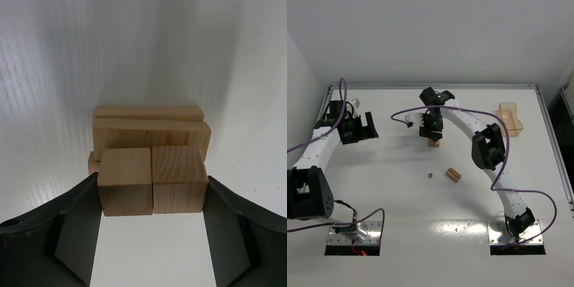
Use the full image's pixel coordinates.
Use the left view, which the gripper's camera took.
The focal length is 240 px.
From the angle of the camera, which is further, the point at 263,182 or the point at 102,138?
the point at 263,182

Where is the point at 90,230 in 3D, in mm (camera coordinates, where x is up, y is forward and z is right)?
(-43, 116, -26)

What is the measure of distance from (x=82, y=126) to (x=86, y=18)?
0.07 meters

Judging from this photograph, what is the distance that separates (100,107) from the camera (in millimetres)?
165

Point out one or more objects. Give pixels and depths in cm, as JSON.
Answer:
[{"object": "light-brown wooden planks", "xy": [149, 133], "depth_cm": 14.6}]

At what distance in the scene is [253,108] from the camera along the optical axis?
17.1cm

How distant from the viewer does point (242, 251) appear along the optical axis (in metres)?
0.08

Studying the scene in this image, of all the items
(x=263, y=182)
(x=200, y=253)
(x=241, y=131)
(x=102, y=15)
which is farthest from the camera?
(x=200, y=253)

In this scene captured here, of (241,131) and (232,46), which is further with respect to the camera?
(241,131)

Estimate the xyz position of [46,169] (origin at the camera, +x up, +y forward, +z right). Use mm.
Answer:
(-21, 193, -78)

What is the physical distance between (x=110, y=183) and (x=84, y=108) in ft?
0.21

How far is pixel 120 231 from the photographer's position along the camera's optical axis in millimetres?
237

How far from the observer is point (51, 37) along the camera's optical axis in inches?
5.62

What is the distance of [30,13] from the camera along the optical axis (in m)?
0.14

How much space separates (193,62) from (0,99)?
0.13 metres

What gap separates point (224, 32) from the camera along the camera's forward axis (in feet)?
0.47

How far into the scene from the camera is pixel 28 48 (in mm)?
145

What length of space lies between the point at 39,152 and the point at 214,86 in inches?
5.47
